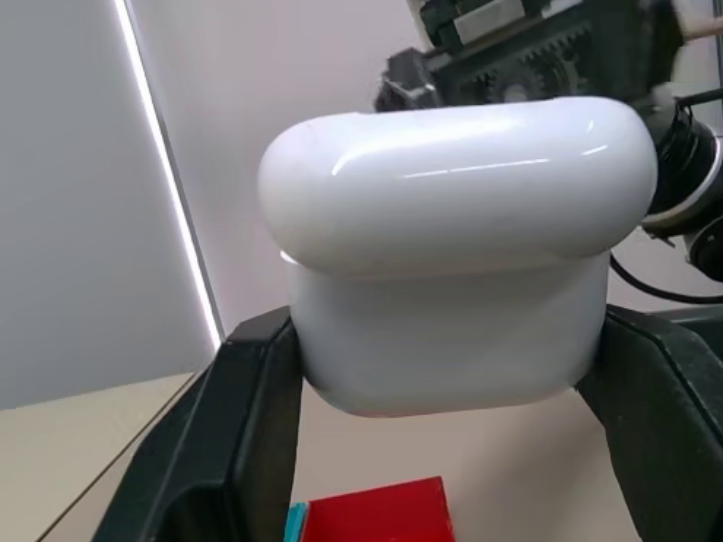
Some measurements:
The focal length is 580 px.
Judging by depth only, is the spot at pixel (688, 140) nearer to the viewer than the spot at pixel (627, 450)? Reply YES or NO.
NO.
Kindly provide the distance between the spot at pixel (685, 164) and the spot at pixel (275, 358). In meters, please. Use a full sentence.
The spot at pixel (685, 164) and the spot at pixel (275, 358) are 0.280 m apart.
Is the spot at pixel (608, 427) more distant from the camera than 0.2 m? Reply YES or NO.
NO.
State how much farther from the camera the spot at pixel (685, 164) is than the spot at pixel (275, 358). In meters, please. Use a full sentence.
Compared with the spot at pixel (275, 358), the spot at pixel (685, 164) is farther from the lens by 0.204 m.
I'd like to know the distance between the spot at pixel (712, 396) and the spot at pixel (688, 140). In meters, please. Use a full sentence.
Going straight from the spot at pixel (712, 396) to the spot at pixel (688, 140) covers 0.266 m.
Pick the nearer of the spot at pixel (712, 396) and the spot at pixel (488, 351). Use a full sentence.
Weighing the spot at pixel (712, 396) against the spot at pixel (488, 351) for camera distance, the nearer is the spot at pixel (712, 396).
